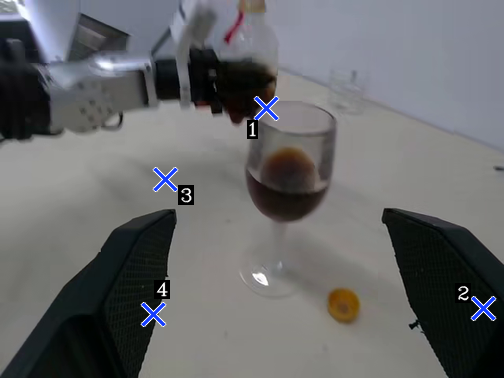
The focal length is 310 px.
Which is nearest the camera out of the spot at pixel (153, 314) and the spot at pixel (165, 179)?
the spot at pixel (153, 314)
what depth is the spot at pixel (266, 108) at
23.1 cm
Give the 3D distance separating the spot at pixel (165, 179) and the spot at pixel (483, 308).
40.5 cm
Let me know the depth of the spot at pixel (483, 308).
6.2 cm
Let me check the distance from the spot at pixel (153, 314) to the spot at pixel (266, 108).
18.0 cm
